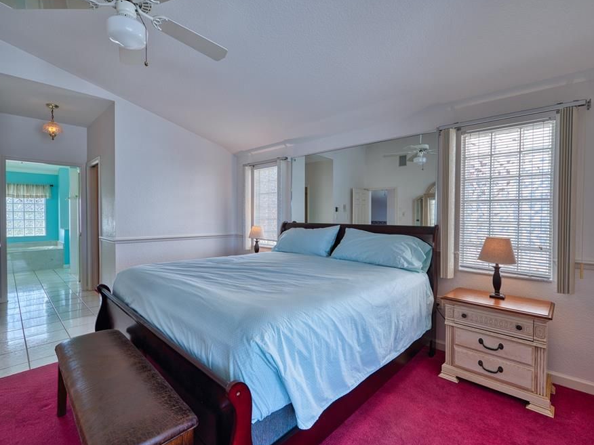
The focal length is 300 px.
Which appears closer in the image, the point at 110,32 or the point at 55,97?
the point at 110,32

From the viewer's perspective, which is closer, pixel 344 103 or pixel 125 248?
pixel 344 103

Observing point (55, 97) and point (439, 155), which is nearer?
point (439, 155)

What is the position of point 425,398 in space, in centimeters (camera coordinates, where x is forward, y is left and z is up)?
(208, -89, -122)

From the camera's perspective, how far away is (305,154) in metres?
4.04

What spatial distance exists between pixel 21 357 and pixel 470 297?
3.83 meters

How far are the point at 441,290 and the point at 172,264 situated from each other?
2488mm

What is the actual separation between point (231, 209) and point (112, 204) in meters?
1.82

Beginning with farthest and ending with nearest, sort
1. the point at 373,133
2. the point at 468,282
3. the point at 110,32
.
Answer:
1. the point at 373,133
2. the point at 468,282
3. the point at 110,32

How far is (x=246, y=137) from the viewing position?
4.38m

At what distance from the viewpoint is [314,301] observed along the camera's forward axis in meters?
1.57

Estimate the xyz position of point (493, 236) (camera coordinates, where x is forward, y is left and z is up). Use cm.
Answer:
(246, -161, -12)

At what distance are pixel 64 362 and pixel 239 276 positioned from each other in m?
1.08

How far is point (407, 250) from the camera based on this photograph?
8.62 ft

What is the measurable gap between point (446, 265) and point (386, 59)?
179 cm

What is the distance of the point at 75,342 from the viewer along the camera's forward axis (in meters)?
1.71

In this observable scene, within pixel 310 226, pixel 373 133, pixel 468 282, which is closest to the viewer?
pixel 468 282

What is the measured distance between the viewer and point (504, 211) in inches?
96.8

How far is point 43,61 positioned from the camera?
10.6 feet

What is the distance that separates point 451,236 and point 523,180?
0.68 metres

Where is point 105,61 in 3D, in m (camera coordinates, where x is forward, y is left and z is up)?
(3.10, 2.01, 1.69)

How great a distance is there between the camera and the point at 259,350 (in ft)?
3.95

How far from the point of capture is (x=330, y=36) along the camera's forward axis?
7.26 feet
